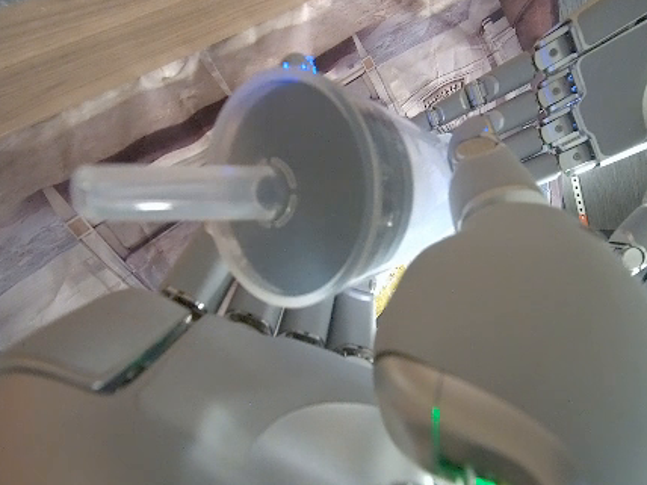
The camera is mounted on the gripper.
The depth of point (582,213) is 2.110m.
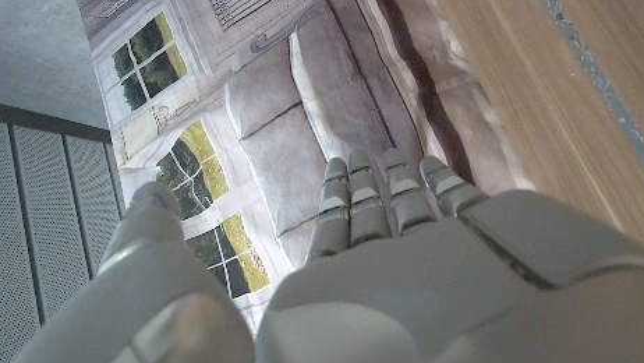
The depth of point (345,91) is 0.573m.
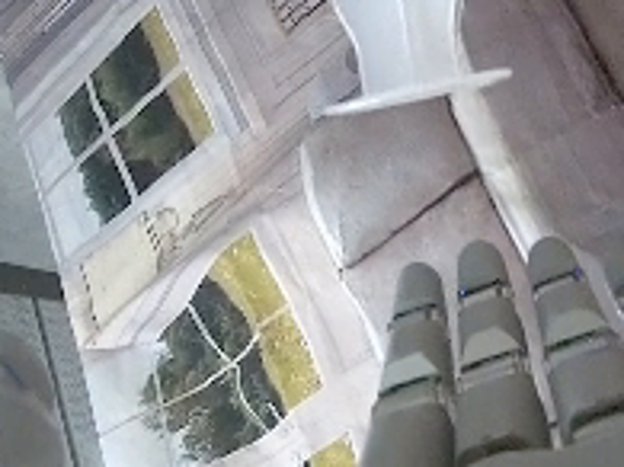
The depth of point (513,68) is 0.580m.
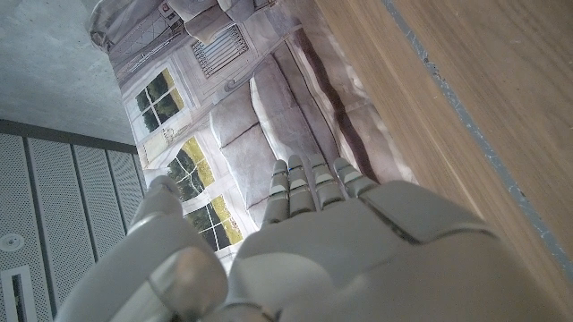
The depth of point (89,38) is 0.916m.
